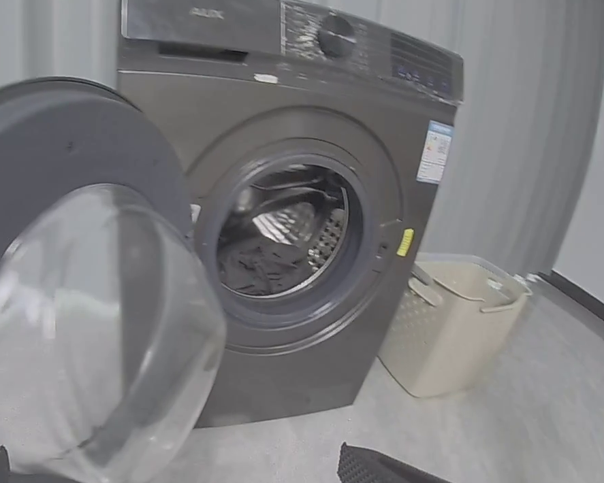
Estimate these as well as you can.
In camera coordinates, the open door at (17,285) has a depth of 167 mm.
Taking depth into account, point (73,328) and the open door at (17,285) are 49 mm apart.
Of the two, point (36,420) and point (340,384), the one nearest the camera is point (36,420).
